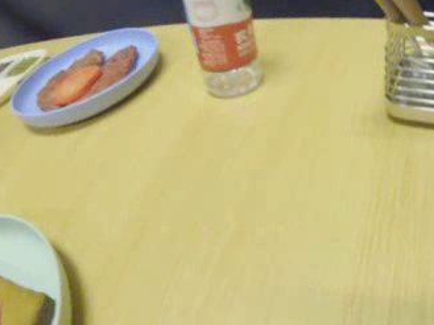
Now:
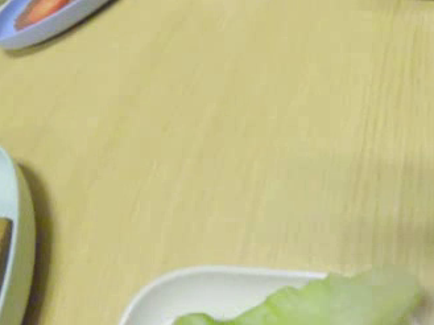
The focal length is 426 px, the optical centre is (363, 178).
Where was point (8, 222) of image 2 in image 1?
[47, 299]
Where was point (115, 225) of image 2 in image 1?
[145, 314]
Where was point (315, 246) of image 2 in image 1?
out of view
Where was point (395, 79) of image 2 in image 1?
[387, 206]
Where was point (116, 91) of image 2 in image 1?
[142, 191]
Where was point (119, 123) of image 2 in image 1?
[146, 223]
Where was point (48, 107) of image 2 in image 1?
[74, 194]
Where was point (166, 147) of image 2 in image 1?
[191, 251]
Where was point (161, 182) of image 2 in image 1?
[188, 282]
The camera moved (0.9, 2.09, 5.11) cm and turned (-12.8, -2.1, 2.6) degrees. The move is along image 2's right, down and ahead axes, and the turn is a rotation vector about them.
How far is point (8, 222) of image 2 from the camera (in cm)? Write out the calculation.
Same point in image 1: (47, 299)
Lens distortion: too large to triangulate
Depth ≈ 18.4 cm
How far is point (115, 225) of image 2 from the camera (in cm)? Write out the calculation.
Same point in image 1: (145, 314)
Lens distortion: too large to triangulate
Depth ≈ 20.1 cm
